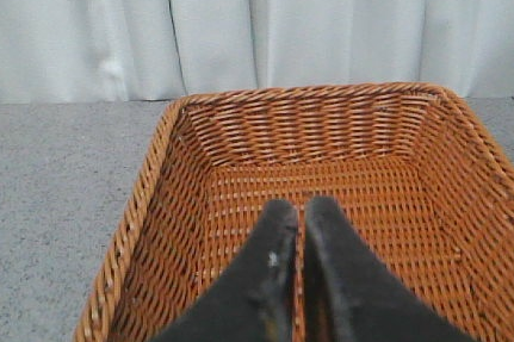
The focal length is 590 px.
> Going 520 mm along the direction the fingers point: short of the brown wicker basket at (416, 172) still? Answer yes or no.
No
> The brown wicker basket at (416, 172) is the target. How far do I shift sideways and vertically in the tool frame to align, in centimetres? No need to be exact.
10 cm to the right, then 15 cm down
